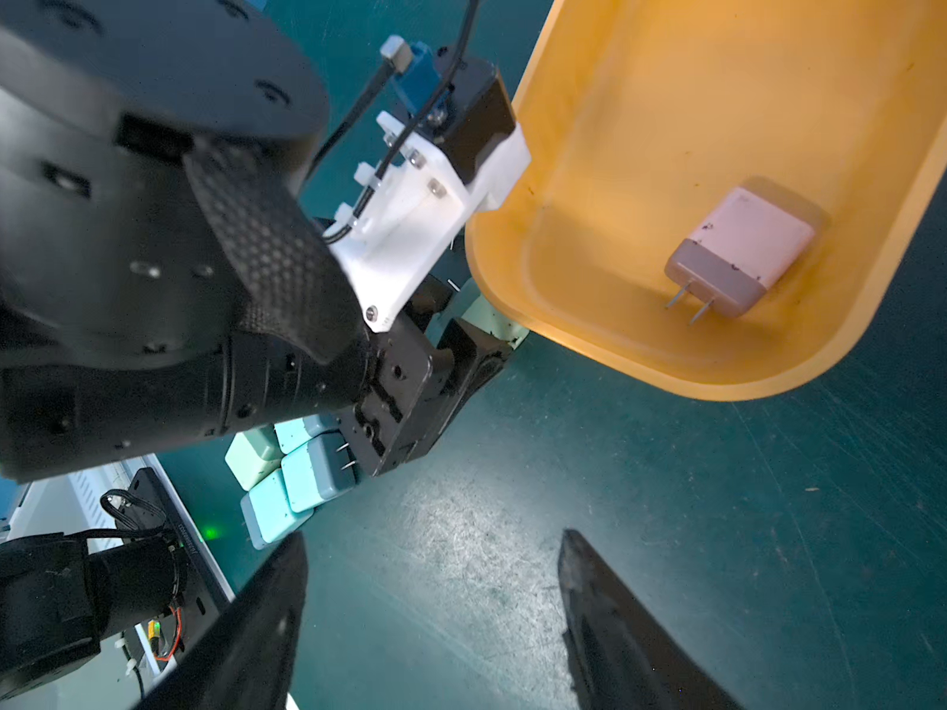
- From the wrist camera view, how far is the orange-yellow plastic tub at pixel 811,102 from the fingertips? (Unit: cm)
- 28.0 cm
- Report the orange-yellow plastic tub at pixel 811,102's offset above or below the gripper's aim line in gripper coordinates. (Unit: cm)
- up by 9.8 cm
